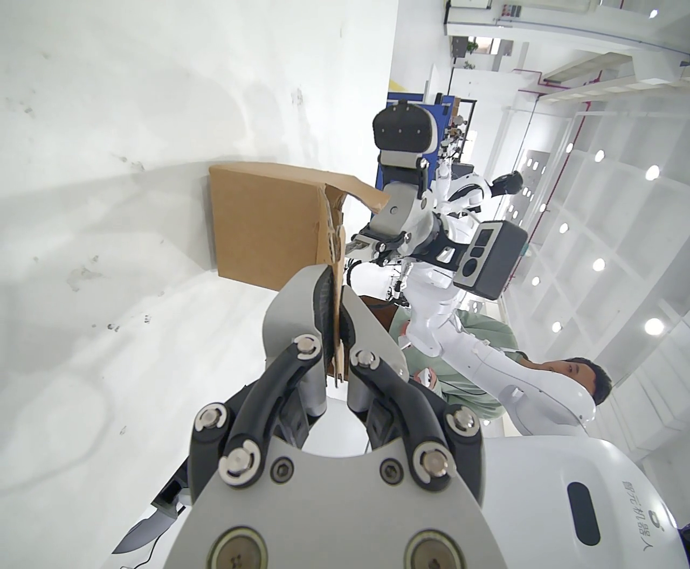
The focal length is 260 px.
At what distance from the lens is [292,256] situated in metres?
0.178

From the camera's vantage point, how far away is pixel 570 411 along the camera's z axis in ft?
1.328

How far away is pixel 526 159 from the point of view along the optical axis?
215.10 inches

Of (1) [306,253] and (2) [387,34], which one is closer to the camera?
(1) [306,253]

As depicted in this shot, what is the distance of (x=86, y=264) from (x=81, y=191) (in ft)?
0.115

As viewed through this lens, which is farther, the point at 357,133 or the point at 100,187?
the point at 357,133

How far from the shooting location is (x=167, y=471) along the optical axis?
206 millimetres

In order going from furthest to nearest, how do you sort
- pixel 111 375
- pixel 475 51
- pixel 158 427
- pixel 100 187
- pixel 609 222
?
pixel 475 51, pixel 609 222, pixel 158 427, pixel 111 375, pixel 100 187

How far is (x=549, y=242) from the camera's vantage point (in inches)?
204.45

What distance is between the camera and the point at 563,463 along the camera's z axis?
12.11 inches

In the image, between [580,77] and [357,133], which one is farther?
[580,77]

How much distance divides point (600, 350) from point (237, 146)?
5.954 m

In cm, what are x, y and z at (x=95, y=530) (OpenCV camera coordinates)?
(-15.9, 16.0, 14.9)

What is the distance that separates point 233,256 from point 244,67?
139 mm

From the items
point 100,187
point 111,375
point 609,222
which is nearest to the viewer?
point 100,187

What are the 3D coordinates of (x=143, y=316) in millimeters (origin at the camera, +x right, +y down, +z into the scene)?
(-120, 16, 158)

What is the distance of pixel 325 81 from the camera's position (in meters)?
0.300

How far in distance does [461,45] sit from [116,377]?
24.069 ft

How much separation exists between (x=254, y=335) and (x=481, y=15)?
570.5 centimetres

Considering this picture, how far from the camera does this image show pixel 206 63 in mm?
152

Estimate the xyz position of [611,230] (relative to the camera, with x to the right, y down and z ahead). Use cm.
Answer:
(440.5, -94.7, 377.5)

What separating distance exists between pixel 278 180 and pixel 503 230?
0.621 feet

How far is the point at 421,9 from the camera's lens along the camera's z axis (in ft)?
10.424
